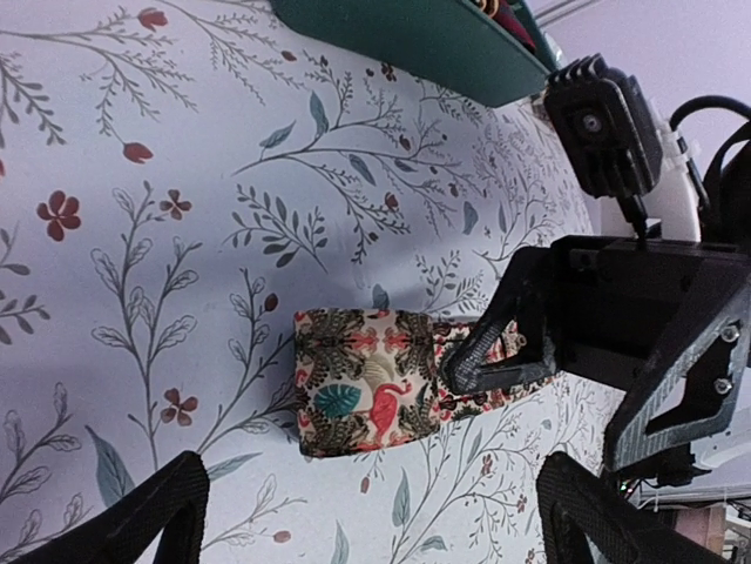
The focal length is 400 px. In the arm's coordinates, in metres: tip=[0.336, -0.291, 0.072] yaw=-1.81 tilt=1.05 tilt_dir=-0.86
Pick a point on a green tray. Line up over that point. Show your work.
Green tray: at (444, 41)
Where the gripper would land: (248, 452)
Offset right in the picture ≈ 0.082 m
Offset up in the picture ≈ 0.250 m
Picture right, in the arm's axes = (cos(yaw), sin(yaw)) = (cos(-1.81), sin(-1.81)) = (-0.237, -0.972)
Picture up, in the arm's axes = (-sin(yaw), cos(yaw)) = (0.972, -0.237)
Move = offset right × picture right + offset up × picture up = 0.082 × (-0.237, -0.972) + 0.250 × (0.972, -0.237) = (0.224, -0.139) m
New position = tip + move = (0.336, -0.291) + (0.224, -0.139) = (0.560, -0.430) m
Length of the move = √(0.224² + (-0.139)²) = 0.264 m
Already lined up (within 0.02 m)? 0.264 ≥ 0.02, so no
